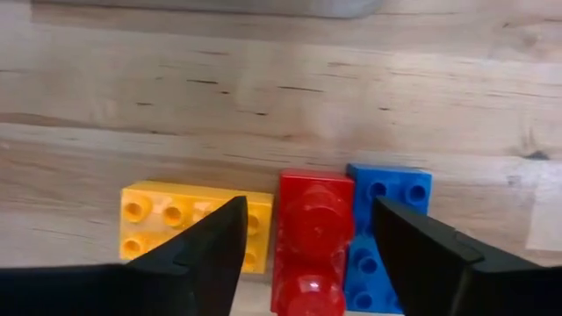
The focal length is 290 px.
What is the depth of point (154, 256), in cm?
6.3
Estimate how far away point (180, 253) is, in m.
0.064
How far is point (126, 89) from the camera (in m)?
0.135
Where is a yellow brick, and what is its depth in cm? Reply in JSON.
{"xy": [171, 219], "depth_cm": 12.2}
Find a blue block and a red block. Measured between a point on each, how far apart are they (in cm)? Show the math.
Blue block: pixel (365, 270), depth ~ 12.3 cm
Red block: pixel (312, 231), depth ~ 10.7 cm
Offset across the image ~ 3.2 cm
Depth offset = 12.3 - 10.7 = 1.6 cm
Distance = sqrt(offset across the image**2 + depth offset**2) = sqrt(3.2**2 + 1.6**2) = 3.6 cm
